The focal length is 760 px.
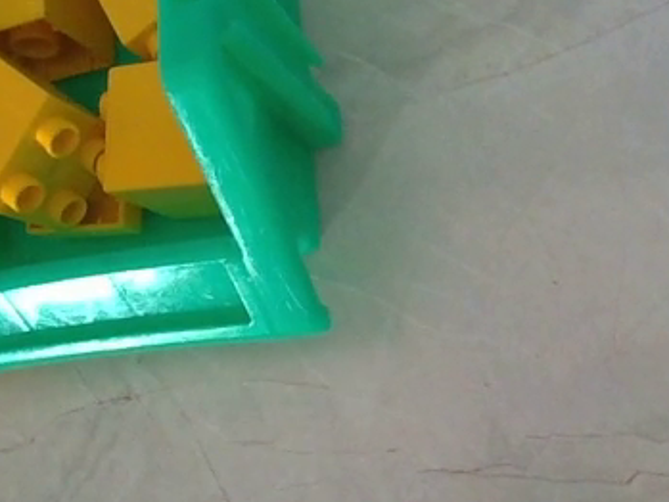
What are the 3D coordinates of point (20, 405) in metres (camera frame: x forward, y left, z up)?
(0.229, 0.096, -0.047)

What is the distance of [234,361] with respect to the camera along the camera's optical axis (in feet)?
0.674

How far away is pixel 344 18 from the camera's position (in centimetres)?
21.1

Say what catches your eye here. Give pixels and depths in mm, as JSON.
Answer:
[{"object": "green bin", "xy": [261, 202], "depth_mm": 146}]

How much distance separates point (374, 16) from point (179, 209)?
7.4cm

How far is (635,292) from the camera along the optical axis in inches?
6.76

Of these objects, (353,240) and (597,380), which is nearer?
(597,380)

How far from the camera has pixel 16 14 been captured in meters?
0.204

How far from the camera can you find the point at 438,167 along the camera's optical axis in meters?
0.194

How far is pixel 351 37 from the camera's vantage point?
8.22 inches

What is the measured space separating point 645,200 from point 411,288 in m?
0.060

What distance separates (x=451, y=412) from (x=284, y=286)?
56mm

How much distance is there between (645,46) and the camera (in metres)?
0.181

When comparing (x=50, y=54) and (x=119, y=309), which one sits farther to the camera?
(x=50, y=54)

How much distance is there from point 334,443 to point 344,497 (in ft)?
0.045

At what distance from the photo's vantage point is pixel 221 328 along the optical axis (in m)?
0.170

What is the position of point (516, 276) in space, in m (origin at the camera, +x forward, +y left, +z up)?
(0.182, -0.044, -0.006)

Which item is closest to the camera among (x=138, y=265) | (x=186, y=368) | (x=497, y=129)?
(x=138, y=265)
